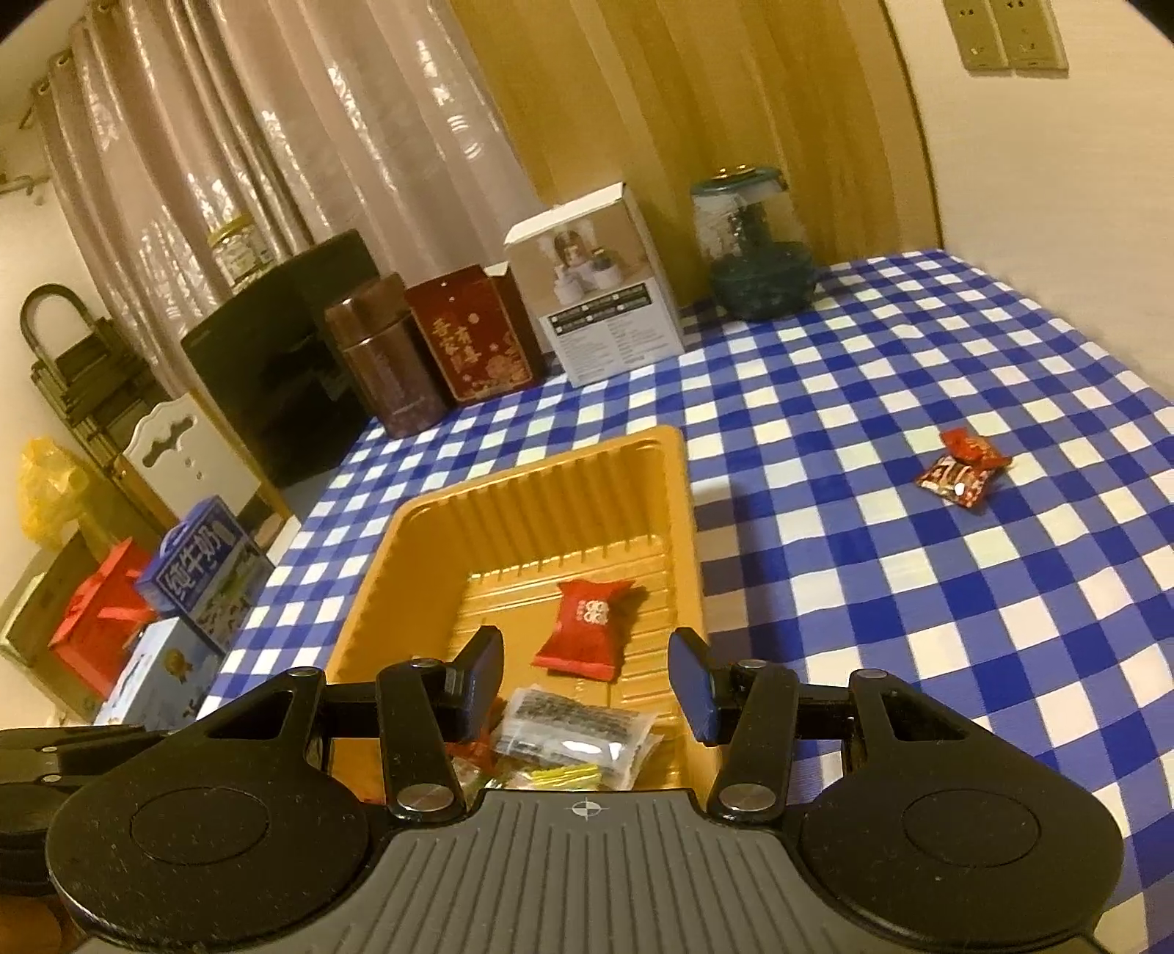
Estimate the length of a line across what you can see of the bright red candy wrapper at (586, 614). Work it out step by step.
Real span ≈ 5.5 cm
Endpoints: (574, 674), (593, 582)
Span in the image = sqrt((593 - 574)^2 + (674 - 582)^2) = 94 px
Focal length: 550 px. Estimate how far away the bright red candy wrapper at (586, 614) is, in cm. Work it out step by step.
Depth = focal length * real span / span in the image = 550 * 5.5 / 94 = 32.2 cm
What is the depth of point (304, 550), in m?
0.536
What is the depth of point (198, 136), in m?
1.097
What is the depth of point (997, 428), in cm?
30.8
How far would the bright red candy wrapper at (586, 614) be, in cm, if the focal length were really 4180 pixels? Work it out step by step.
Depth = focal length * real span / span in the image = 4180 * 5.5 / 94 = 244.6 cm
